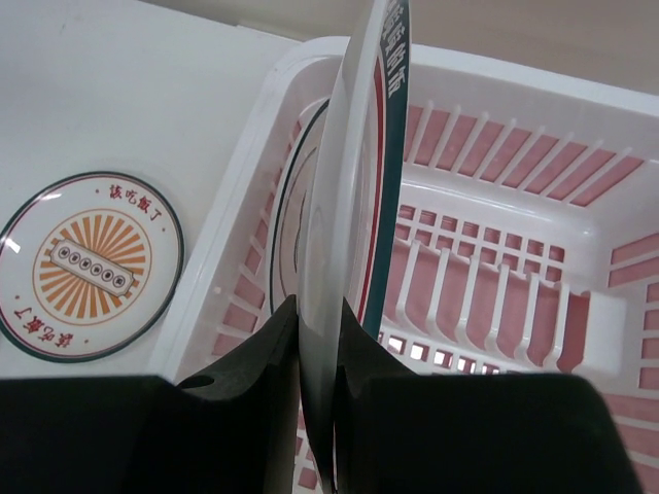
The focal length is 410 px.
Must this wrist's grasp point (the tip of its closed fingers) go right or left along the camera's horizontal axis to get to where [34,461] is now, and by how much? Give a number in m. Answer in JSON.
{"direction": "left", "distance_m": 0.017}

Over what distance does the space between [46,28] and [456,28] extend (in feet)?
1.49

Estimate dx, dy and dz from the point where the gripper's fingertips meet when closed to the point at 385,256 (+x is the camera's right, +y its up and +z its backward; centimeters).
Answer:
(3.0, 1.6, -3.8)

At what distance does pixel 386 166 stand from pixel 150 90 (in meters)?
0.36

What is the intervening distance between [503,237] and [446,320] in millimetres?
94

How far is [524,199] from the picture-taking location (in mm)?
360

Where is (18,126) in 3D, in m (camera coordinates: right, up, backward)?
(-0.330, 0.130, -0.423)

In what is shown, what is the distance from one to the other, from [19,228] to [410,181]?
36.8cm

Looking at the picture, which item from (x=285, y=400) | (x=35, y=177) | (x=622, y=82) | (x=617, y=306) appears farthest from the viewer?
(x=35, y=177)

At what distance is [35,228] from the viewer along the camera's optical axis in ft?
1.25

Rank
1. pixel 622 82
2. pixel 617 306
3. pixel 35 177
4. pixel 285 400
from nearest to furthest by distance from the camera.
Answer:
pixel 285 400, pixel 617 306, pixel 622 82, pixel 35 177

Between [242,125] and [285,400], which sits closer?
[285,400]

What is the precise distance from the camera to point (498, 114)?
280 mm

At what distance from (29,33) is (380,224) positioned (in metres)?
0.52

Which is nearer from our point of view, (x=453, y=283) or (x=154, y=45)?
(x=453, y=283)

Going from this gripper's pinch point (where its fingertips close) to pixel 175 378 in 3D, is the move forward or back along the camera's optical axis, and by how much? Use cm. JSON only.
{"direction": "forward", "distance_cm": 5.9}

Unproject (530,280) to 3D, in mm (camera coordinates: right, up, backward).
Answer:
(154, -24, -313)

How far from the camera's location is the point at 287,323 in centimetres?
11.1

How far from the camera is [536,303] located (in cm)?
31.4

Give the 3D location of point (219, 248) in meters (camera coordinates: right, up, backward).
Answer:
(-0.062, 0.001, -0.227)

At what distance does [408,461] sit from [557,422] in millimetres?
12

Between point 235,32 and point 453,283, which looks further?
point 235,32

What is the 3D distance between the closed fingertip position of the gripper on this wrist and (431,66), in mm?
190

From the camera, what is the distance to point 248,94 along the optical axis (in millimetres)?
427

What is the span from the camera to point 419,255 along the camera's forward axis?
1.183 feet

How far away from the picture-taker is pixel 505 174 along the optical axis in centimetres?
33.8

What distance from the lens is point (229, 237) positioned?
0.753 feet
